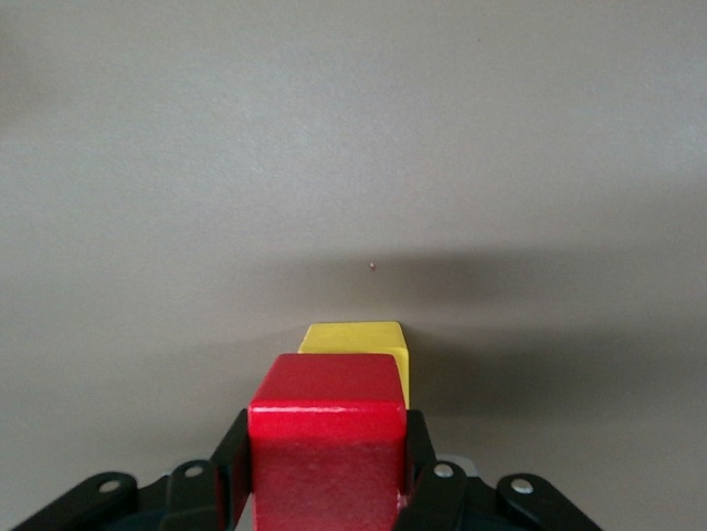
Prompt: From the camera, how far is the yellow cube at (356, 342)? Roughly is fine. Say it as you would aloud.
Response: twenty centimetres

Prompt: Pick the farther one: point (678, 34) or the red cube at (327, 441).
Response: point (678, 34)

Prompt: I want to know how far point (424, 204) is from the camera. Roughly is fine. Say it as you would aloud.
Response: twenty-three centimetres

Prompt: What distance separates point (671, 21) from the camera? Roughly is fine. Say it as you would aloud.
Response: twenty-one centimetres

